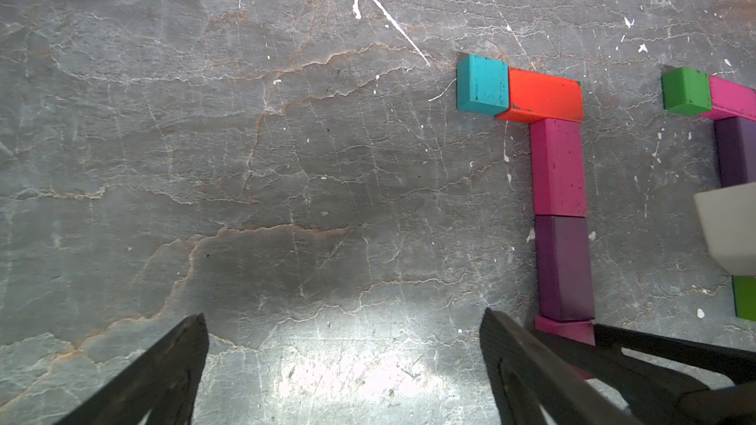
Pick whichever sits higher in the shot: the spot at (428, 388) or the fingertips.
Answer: The fingertips.
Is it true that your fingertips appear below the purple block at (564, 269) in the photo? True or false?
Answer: True.
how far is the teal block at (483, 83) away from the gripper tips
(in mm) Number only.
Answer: 163
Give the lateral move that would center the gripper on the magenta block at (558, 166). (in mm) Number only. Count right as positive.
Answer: 141
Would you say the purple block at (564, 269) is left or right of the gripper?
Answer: right
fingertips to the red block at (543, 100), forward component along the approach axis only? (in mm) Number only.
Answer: 130
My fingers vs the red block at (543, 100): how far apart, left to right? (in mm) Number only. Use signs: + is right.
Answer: 134
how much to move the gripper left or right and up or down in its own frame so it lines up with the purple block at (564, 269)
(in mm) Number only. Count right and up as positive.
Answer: (139, -45)
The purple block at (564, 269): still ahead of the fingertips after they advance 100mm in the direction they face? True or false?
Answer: False.
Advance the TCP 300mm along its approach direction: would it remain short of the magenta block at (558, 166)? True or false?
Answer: False.
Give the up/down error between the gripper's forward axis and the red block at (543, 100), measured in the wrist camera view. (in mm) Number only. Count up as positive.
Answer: 41
